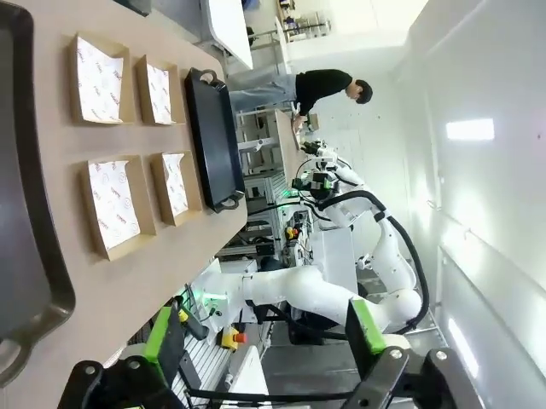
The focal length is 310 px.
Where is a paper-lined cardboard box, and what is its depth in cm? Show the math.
Pixel: (182, 200)
Endpoints: (170, 152), (183, 222)
Apparent size = √((183 - 170)² + (222 - 152)²) = 71 px
True size ≈ 14.9 cm
Distance from the camera = focal length × true size / apparent size = 310 × 14.9 / 71 = 65.1 cm
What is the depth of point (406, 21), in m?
3.527
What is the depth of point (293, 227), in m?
2.656
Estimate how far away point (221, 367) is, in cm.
102.1
